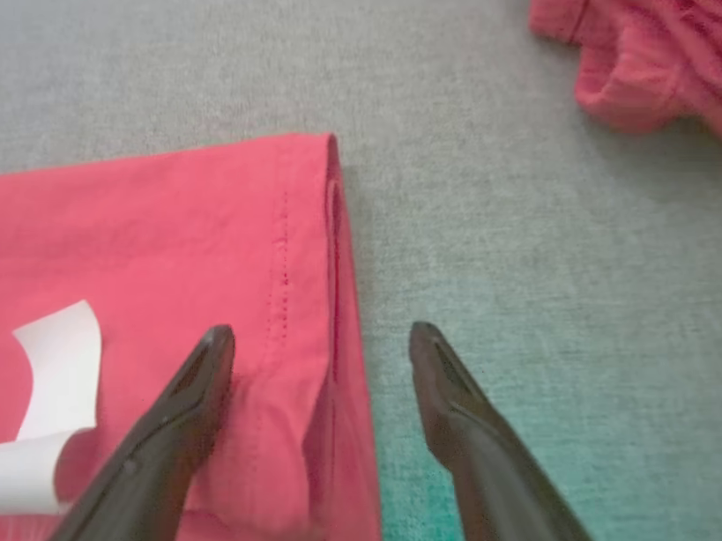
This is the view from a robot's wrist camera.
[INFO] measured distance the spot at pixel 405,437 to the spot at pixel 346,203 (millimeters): 75
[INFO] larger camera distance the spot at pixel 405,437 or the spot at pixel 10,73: spot at pixel 10,73
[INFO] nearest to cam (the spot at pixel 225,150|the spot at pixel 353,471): spot at pixel 353,471
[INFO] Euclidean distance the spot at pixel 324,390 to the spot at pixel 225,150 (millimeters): 91
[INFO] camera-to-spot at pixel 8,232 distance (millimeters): 135
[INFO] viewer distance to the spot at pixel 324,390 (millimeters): 107
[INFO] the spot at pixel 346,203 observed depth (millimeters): 144
